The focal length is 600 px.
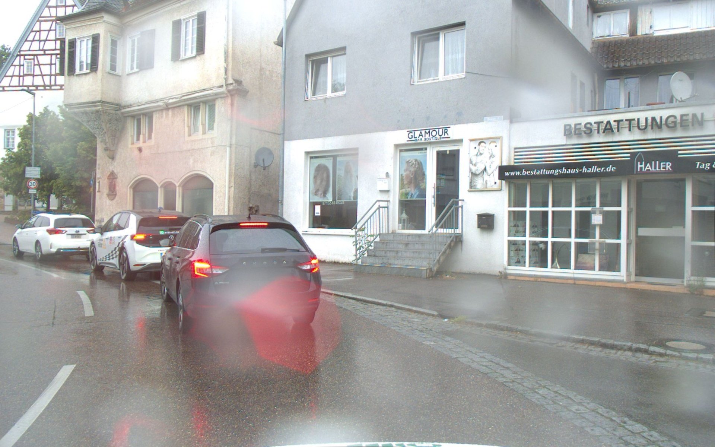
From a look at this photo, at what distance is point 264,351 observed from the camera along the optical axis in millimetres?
7096

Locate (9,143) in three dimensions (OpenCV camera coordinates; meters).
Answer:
(-31.09, -6.40, 52.92)

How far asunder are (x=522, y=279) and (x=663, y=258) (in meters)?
5.47

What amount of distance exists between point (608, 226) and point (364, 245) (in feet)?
21.7

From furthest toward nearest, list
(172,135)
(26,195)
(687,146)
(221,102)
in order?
(26,195), (172,135), (221,102), (687,146)

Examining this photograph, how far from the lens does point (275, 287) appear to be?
7.26 meters

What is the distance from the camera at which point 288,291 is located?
7.28 meters

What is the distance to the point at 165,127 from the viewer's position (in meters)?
23.6

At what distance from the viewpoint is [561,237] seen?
13.6m

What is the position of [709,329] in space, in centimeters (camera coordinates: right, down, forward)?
(475, 143, 826)

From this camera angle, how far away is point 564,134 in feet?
45.9

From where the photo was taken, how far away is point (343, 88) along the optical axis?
18458mm

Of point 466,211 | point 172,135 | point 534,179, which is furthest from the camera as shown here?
point 172,135

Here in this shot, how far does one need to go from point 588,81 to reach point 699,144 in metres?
9.41

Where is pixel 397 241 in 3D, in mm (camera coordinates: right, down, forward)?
(904, 537, 15921)

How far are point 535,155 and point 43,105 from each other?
48885 millimetres

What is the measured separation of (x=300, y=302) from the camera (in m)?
7.42

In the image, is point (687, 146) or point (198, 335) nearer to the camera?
point (198, 335)

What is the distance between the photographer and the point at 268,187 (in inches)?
881

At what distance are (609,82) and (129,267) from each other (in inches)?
721

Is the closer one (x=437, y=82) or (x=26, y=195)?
(x=437, y=82)

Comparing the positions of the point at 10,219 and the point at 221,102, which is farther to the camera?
the point at 10,219

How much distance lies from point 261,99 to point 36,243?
881 centimetres
